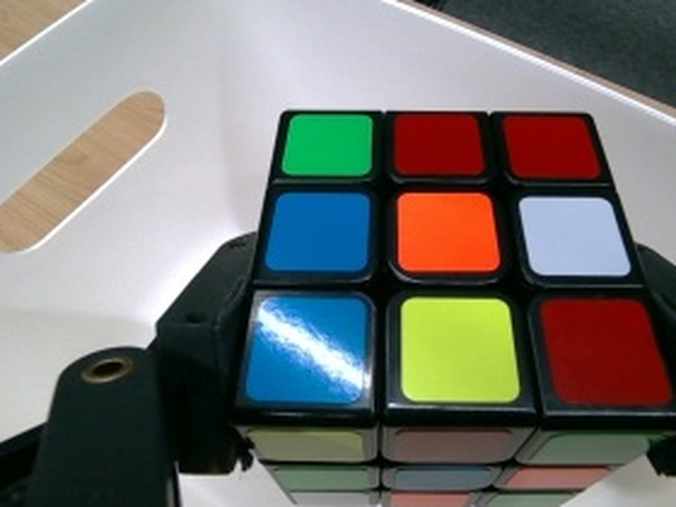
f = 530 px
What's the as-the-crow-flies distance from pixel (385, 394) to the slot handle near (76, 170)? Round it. ~13 inches.
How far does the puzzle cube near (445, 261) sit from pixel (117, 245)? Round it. ~8 inches.
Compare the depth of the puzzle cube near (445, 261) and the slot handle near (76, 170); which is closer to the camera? The puzzle cube.
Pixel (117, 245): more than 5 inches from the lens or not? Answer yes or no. Yes.
